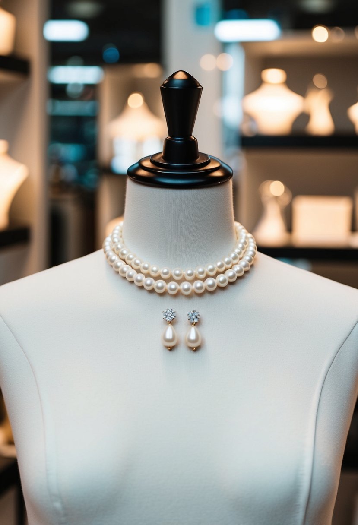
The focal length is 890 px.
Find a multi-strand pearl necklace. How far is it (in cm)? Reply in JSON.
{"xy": [178, 274], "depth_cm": 89.1}
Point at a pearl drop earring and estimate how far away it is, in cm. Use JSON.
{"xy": [169, 330], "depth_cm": 86.1}
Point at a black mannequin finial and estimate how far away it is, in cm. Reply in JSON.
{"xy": [180, 143], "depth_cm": 87.8}
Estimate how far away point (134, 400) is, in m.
0.841
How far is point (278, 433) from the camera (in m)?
0.832
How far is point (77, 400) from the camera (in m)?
0.841
